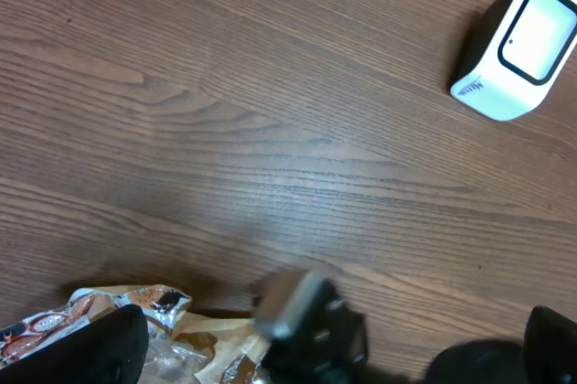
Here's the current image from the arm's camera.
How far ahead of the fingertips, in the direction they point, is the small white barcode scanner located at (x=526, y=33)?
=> 33.1 centimeters.
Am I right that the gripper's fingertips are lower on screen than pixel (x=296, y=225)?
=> Yes.
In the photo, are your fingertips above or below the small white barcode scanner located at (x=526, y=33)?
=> Below.
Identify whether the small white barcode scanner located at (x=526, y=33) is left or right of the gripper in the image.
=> Right.
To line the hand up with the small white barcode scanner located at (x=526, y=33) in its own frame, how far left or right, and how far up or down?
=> Right: 19.9 centimeters, up: 6.5 centimeters.
